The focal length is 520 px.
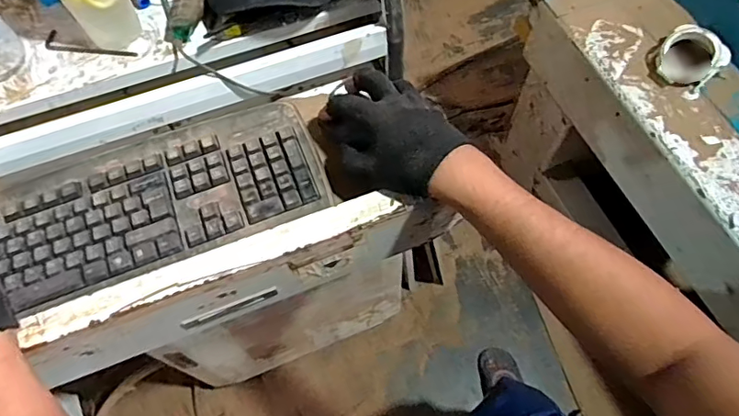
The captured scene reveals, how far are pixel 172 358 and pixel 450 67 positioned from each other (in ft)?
4.90

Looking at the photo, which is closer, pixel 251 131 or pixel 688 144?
pixel 251 131

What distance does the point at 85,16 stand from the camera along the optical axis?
538mm

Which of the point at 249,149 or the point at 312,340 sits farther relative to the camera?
the point at 312,340

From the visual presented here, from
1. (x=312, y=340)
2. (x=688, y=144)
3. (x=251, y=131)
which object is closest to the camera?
(x=251, y=131)

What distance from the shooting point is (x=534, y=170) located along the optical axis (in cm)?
157.8

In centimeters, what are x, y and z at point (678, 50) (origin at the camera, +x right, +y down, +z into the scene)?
(64.6, -32.9, 105.7)

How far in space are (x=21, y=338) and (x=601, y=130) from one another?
1.13m

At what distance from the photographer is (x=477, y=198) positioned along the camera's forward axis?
1.492 ft

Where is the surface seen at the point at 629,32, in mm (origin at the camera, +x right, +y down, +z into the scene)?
(590, -398, 1150)

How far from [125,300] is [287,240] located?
0.490 ft

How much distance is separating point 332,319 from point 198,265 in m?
0.93

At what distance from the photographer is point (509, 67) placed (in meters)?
1.99

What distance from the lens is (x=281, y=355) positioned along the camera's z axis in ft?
4.66

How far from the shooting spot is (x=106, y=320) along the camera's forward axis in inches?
18.56

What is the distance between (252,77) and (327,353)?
118.6 centimetres

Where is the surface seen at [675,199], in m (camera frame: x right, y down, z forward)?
(0.607, -0.017, 1.024)

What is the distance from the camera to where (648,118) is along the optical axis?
40.63 inches

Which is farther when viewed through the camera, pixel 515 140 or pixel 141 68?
pixel 515 140

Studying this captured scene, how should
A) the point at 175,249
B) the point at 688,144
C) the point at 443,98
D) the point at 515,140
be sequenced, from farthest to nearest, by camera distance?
the point at 443,98, the point at 515,140, the point at 688,144, the point at 175,249

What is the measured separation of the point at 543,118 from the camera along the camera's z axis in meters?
1.44

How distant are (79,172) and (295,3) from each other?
0.961ft

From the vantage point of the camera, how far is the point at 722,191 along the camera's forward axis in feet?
3.17
